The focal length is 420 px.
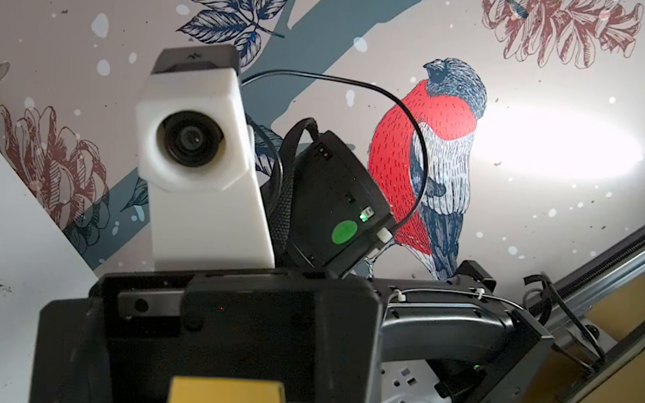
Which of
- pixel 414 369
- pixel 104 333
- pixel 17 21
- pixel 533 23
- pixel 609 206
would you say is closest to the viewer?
pixel 104 333

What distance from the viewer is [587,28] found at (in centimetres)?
75.0

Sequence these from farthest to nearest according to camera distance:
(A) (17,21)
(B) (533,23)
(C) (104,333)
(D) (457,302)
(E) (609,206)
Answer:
(E) (609,206)
(B) (533,23)
(A) (17,21)
(D) (457,302)
(C) (104,333)

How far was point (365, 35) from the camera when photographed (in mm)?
701

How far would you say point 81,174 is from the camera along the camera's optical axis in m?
0.662

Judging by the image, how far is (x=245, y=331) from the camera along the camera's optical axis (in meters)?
0.157

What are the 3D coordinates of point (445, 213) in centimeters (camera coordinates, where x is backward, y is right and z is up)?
(-77.4, 19.2, -2.0)

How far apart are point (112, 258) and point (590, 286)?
2.606 ft

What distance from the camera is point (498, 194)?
2.559ft

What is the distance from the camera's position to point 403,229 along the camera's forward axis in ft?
2.516

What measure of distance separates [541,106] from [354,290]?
27.64 inches

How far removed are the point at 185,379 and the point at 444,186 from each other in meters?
0.717

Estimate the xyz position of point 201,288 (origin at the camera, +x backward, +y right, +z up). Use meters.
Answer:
(-0.153, -0.046, -0.031)

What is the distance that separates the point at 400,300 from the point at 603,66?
23.83 inches

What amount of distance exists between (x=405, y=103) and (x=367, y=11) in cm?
14.7

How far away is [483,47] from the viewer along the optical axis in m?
0.732

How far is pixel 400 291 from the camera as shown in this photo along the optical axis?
1.164 feet

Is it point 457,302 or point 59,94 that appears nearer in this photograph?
point 457,302

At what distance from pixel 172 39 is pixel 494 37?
0.495 metres

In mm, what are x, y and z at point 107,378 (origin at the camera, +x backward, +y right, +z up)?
(-142, -78, -61)

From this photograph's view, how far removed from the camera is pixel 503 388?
1.431 feet

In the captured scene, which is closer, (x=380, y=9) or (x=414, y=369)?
(x=414, y=369)
